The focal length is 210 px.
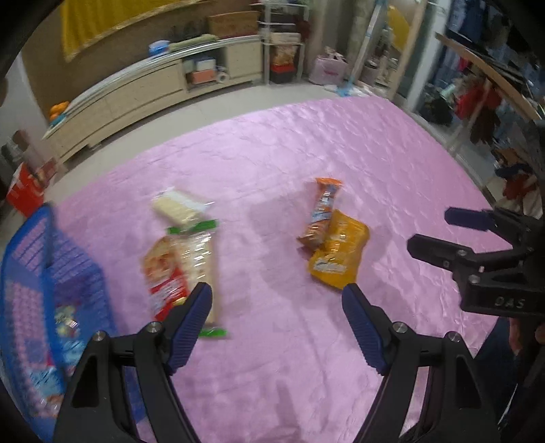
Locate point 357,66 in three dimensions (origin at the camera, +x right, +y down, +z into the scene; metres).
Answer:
(0.674, -1.325, 1.227)

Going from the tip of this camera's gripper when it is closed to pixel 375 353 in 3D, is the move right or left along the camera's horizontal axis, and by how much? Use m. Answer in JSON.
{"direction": "right", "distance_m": 0.039}

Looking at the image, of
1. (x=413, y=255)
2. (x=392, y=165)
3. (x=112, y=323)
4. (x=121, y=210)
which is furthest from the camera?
(x=392, y=165)

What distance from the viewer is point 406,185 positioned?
11.27 inches

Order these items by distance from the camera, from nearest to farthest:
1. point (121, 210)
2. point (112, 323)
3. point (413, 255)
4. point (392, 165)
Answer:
point (413, 255), point (112, 323), point (121, 210), point (392, 165)

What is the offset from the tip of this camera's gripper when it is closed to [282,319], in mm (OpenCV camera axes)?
(7, 55, 64)

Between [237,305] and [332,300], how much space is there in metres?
0.098

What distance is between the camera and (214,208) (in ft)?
0.836

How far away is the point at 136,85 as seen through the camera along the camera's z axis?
33.19 inches

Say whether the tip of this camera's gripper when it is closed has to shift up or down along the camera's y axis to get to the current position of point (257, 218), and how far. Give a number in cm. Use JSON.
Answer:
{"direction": "up", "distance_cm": 4.7}

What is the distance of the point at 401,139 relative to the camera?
350 millimetres

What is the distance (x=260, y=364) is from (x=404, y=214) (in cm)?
26.7

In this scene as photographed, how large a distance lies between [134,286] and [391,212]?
348 millimetres

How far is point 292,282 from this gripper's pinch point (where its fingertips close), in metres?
0.087

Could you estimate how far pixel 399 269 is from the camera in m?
0.220

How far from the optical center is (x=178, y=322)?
0.074m

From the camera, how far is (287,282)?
0.697 feet

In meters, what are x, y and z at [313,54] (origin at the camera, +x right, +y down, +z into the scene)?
(0.295, -1.341, 1.168)

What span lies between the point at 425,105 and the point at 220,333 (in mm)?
2029

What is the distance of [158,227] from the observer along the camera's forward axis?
240 millimetres

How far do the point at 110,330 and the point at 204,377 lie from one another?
13.1 centimetres

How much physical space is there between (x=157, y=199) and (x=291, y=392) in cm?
27.3

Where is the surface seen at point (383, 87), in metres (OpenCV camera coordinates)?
(1.175, -1.544, 1.667)

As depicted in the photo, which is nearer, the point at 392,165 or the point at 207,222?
the point at 207,222

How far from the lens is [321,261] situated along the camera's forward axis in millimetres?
212

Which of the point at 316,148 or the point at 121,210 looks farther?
the point at 316,148
